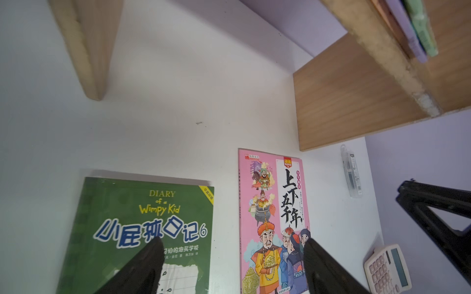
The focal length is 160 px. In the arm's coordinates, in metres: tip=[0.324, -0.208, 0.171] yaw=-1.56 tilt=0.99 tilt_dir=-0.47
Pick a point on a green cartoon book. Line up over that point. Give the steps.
Green cartoon book: pixel (126, 211)
Where the gripper would land: (169, 230)
Error right in the image: about -0.048 m
Error up in the image: about 0.020 m
Image right, in the arm's axes = (cos(yaw), sin(yaw)) = (cos(-1.56), sin(-1.56)) = (0.011, -1.000)
Image up, in the arm's axes = (-sin(yaw), cos(yaw)) = (1.000, 0.011)
Move = error right * image right + error up * image up = -0.048 * (0.011, -1.000) + 0.020 * (1.000, 0.011) = (0.019, 0.048) m
New position = tip + move = (0.324, -0.208) + (0.019, 0.048) = (0.343, -0.160) m
Length of the move = sqrt(0.019^2 + 0.048^2) = 0.052 m
Lined up before the move (within 0.02 m)? 0.052 >= 0.02, so no
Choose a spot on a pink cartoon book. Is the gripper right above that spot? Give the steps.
Pink cartoon book: pixel (275, 233)
Where the gripper would land: (169, 230)
Error right in the image: about 0.190 m
Error up in the image: about -0.012 m
Image right, in the arm's axes = (cos(yaw), sin(yaw)) = (cos(-1.56), sin(-1.56)) = (0.011, -1.000)
Image up, in the arm's axes = (-sin(yaw), cos(yaw)) = (1.000, 0.011)
Move = error right * image right + error up * image up = 0.190 * (0.011, -1.000) + (-0.012) * (1.000, 0.011) = (-0.010, -0.190) m
New position = tip + move = (0.324, -0.208) + (-0.010, -0.190) = (0.314, -0.398) m
Length of the move = sqrt((-0.010)^2 + (-0.190)^2) = 0.190 m
Lined up (within 0.02 m)? 0.190 >= 0.02, so no
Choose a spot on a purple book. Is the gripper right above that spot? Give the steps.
Purple book: pixel (398, 10)
Where the gripper would land: (169, 230)
Error right in the image: about 0.060 m
Error up in the image: about 0.124 m
Image right, in the arm's axes = (cos(yaw), sin(yaw)) = (cos(-1.56), sin(-1.56)) = (0.011, -1.000)
Image up, in the arm's axes = (-sin(yaw), cos(yaw)) = (1.000, 0.011)
Move = error right * image right + error up * image up = 0.060 * (0.011, -1.000) + 0.124 * (1.000, 0.011) = (0.125, -0.059) m
New position = tip + move = (0.324, -0.208) + (0.125, -0.059) = (0.449, -0.267) m
Length of the move = sqrt(0.125^2 + (-0.059)^2) = 0.138 m
Lined up (within 0.02 m)? 0.138 >= 0.02, so no
